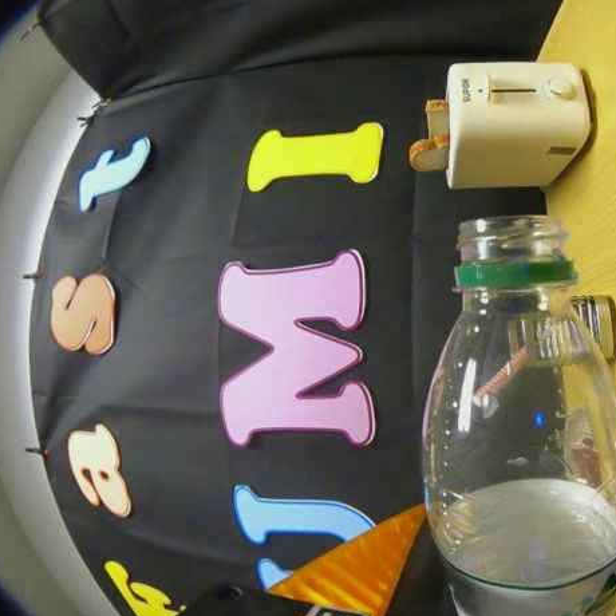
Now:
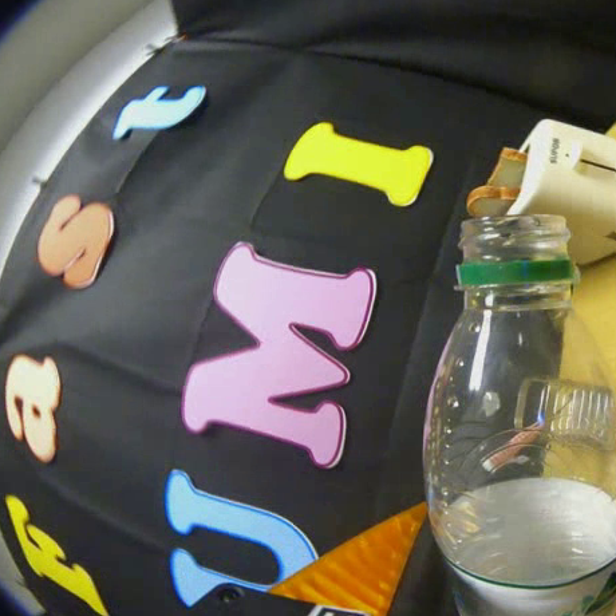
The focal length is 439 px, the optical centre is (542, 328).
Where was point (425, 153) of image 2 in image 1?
[373, 128]
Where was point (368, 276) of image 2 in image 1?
[353, 256]
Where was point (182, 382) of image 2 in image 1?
[218, 403]
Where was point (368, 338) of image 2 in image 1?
[369, 313]
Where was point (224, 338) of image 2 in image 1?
[241, 352]
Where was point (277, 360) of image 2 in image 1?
[294, 358]
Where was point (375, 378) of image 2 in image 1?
[386, 348]
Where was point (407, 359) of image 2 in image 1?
[410, 322]
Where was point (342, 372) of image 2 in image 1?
[354, 352]
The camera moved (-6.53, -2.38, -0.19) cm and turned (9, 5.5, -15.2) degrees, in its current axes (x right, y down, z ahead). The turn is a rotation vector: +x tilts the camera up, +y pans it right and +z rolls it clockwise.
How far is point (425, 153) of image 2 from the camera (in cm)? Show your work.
In image 1: (373, 128)
Lens distortion: too large to triangulate
Estimated depth: about 77.3 cm
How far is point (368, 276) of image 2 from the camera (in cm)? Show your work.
In image 1: (353, 256)
Lens distortion: too large to triangulate
Estimated depth: about 66.0 cm
